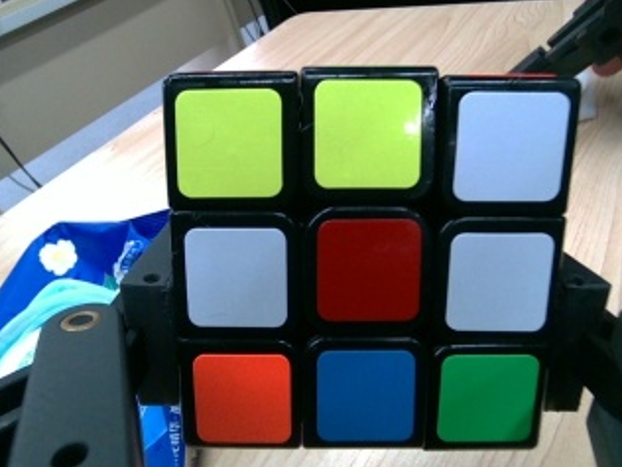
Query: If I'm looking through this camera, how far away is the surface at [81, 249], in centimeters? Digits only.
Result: 24.6
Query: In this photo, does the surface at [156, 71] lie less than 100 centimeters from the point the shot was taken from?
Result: no
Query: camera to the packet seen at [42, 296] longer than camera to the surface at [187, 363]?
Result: yes
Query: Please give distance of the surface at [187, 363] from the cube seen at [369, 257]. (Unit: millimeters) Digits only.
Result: 36
